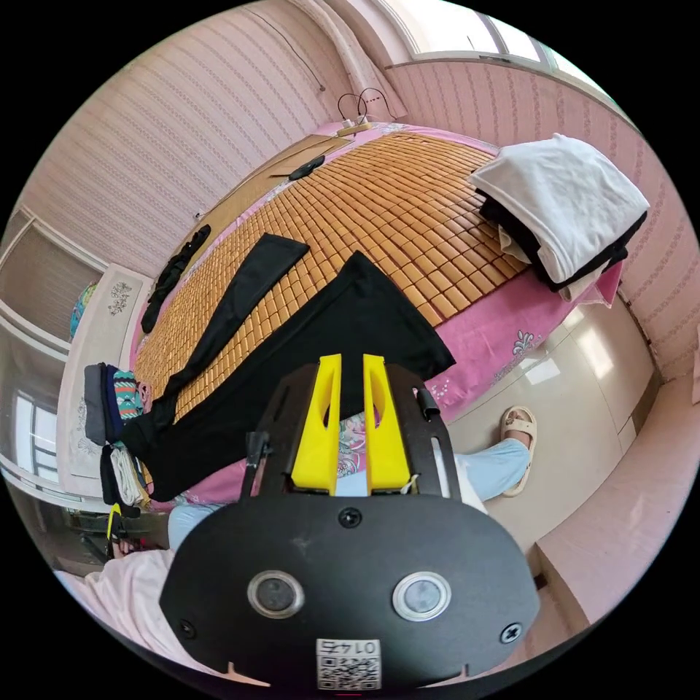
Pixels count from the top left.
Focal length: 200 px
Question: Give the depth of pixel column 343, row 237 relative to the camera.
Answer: 346 millimeters

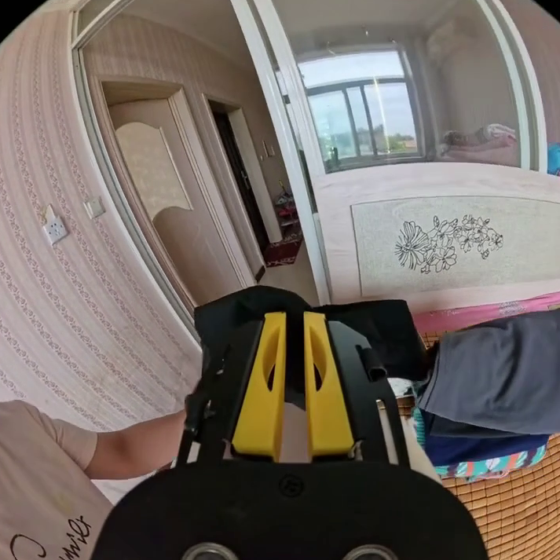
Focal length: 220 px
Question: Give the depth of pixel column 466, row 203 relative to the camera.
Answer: 366 millimeters

